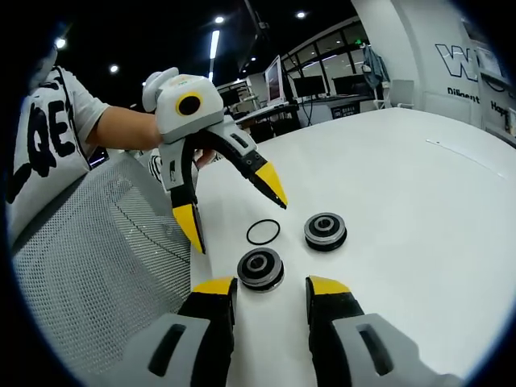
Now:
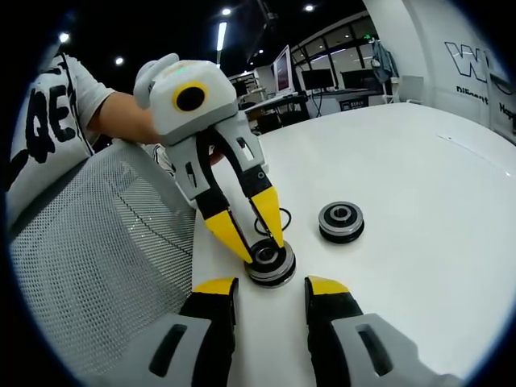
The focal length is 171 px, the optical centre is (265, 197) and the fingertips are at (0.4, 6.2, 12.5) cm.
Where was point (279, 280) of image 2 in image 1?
[269, 285]
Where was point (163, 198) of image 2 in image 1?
[160, 211]
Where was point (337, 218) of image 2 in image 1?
[321, 228]
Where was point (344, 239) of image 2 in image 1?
[328, 247]
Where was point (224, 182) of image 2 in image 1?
[218, 193]
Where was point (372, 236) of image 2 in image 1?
[359, 241]
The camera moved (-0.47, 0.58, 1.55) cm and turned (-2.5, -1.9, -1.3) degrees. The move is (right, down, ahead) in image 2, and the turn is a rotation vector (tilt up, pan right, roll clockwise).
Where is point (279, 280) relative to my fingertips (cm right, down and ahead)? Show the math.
In image 1: (269, 285)
Lens distortion: small
Without the rotation = (269, 285) rotated by (2.5, 1.9, 1.3) degrees = (273, 276)
Disparity in x = 273 − 279 = -6 px, too small to triangulate
Depth ≈ 12.0 cm
Right of the camera ≈ 1.0 cm
Down from the camera ≈ 6.4 cm
From the fingertips = (right, down, depth) − fingertips = (1.0, 6.4, 12.0) − (0.4, 6.2, 12.5) = (0.6, 0.2, -0.5) cm
Between the fingers? yes
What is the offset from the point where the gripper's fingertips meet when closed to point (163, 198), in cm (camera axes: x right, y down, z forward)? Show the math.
In image 1: (160, 211)
Lens distortion: too large to triangulate
Depth ≈ 23.4 cm
Right of the camera ≈ -16.1 cm
Down from the camera ≈ 0.2 cm
From the fingertips = (right, down, depth) − fingertips = (-16.1, 0.2, 23.4) − (0.4, 6.2, 12.5) = (-16.5, -6.0, 10.9) cm
Between the fingers? no
